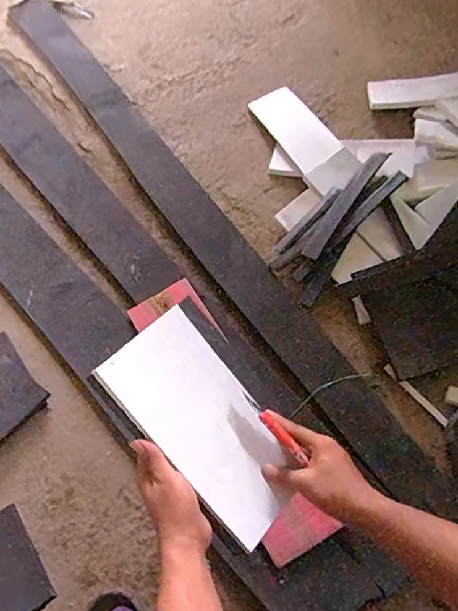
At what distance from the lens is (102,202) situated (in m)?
1.022

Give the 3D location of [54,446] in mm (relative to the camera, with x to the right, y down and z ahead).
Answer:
(-287, 232, 787)

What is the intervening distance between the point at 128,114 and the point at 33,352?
0.580 metres

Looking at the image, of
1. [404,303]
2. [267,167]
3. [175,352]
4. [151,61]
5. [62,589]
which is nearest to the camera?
[175,352]

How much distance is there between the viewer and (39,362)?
855 millimetres

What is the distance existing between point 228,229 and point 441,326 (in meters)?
0.424

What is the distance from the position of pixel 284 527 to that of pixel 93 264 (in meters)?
0.580

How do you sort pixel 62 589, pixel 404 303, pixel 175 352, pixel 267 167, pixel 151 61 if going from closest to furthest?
pixel 175 352 → pixel 62 589 → pixel 404 303 → pixel 267 167 → pixel 151 61

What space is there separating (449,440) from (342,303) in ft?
0.919

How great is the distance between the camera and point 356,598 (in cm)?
67.1

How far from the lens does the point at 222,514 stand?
0.546 meters

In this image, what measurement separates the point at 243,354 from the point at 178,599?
0.459 m

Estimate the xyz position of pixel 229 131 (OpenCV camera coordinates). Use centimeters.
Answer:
(-0.1, -37.7, 110.2)

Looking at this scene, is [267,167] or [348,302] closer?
[348,302]

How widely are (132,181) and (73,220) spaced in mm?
148

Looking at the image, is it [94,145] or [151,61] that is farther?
[151,61]

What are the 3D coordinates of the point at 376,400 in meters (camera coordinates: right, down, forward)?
(0.241, 0.156, 0.802)

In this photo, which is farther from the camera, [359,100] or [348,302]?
[359,100]

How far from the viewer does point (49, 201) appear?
40.38 inches

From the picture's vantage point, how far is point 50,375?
0.837 metres

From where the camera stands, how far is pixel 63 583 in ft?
2.267

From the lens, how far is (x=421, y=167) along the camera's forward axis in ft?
3.209

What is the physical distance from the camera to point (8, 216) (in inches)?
39.62
